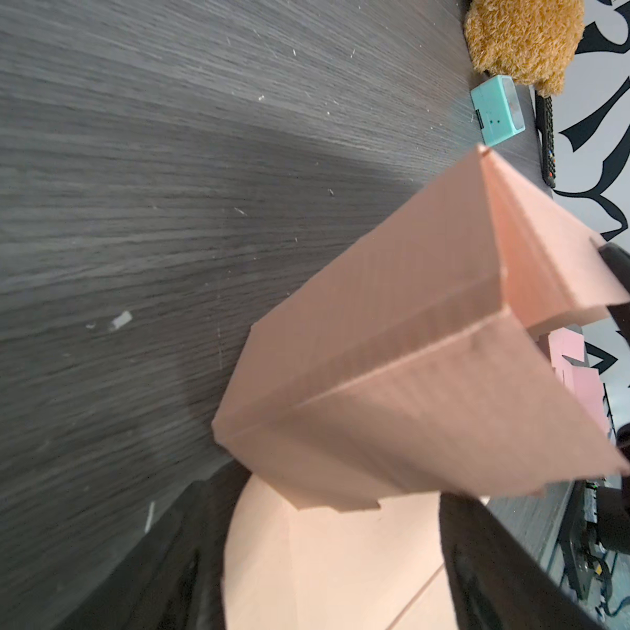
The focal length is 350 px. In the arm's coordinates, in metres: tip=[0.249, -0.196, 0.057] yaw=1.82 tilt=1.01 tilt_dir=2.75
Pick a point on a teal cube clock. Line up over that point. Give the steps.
Teal cube clock: pixel (494, 97)
Going straight down, the gripper lands at: (230, 481)
Error right in the picture: about 0.266 m
Error up in the picture: about 0.314 m
Picture right, in the arm's axes = (cos(yaw), sin(yaw)) = (cos(1.82), sin(1.82)) = (-0.247, 0.969)
Picture up, in the arm's axes = (-sin(yaw), cos(yaw)) = (-0.969, -0.247)
Move = error right * picture right + error up * picture up = 0.266 * (-0.247, 0.969) + 0.314 * (-0.969, -0.247) = (-0.370, 0.180) m
Goal = tip + move = (0.249, -0.196) + (-0.370, 0.180) = (-0.121, -0.016) m
Length of the move = sqrt((-0.370)^2 + 0.180^2) = 0.411 m
Lined up to begin with (within 0.02 m)? 0.411 >= 0.02, so no
